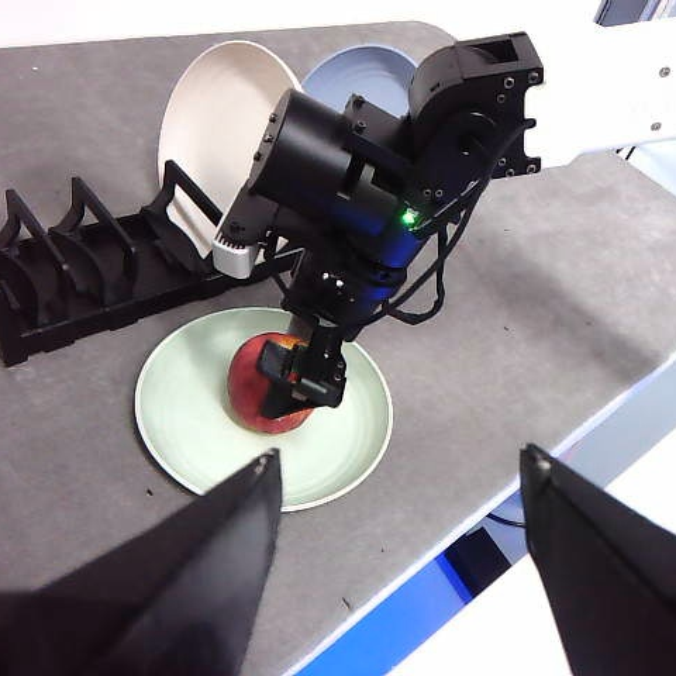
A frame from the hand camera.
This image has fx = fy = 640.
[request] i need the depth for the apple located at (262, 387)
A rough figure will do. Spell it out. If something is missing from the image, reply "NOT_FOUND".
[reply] forty-seven centimetres
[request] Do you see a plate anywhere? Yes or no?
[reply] yes
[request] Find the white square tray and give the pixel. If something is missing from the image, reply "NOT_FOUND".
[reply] NOT_FOUND
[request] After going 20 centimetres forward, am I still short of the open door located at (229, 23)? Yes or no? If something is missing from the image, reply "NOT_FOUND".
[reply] NOT_FOUND
